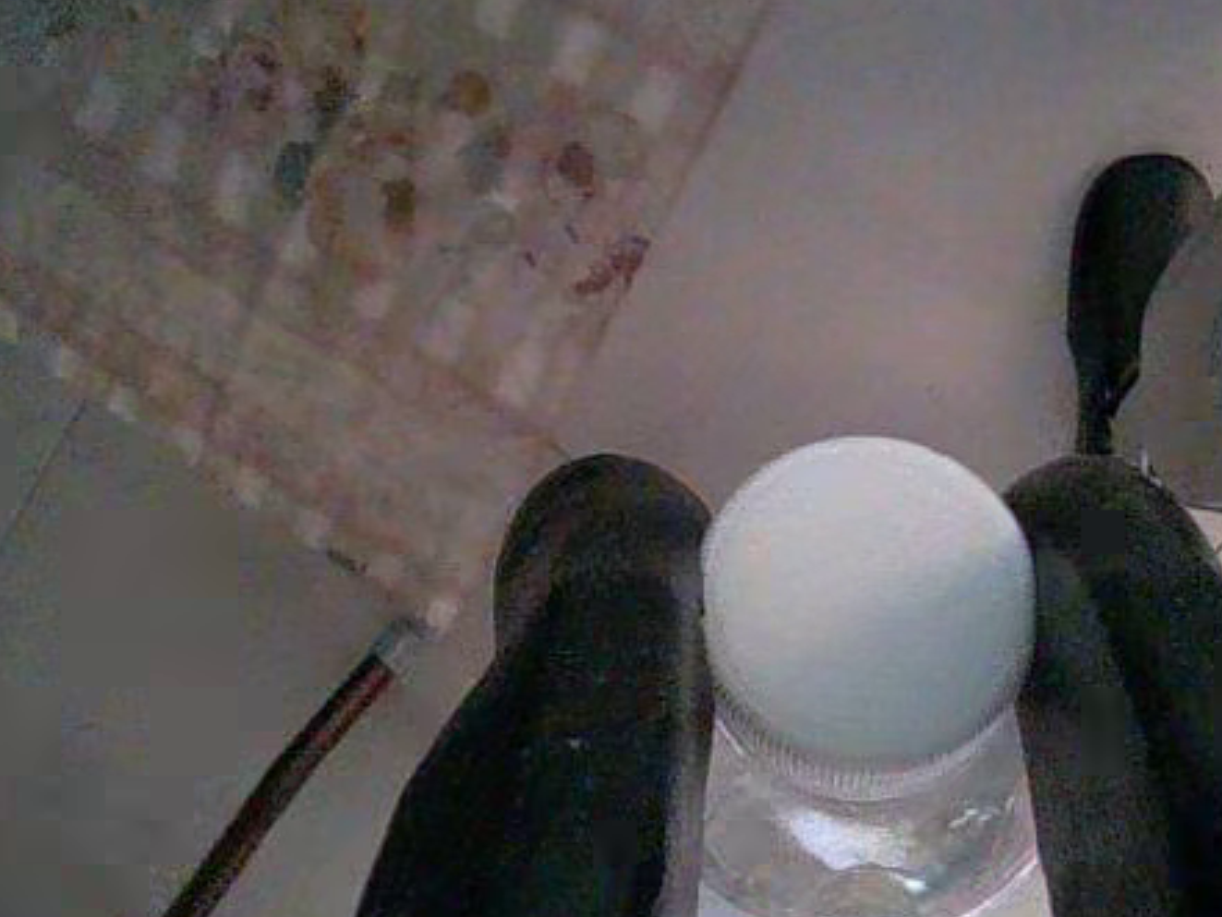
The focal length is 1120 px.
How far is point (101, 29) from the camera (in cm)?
68.9
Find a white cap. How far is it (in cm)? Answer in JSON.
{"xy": [865, 563], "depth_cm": 8.5}
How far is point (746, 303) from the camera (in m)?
0.631
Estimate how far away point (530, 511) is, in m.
0.110
